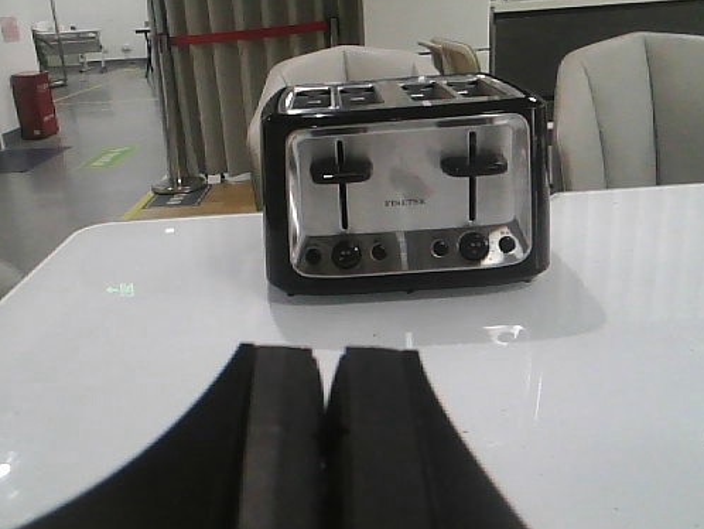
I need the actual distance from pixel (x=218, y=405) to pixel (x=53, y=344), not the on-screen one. That's roughly 21.8 inches.
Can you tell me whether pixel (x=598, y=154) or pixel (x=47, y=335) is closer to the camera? Pixel (x=47, y=335), I think.
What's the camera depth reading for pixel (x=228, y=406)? Estimated at 3.8 inches.
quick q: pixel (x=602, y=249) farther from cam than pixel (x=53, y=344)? Yes.
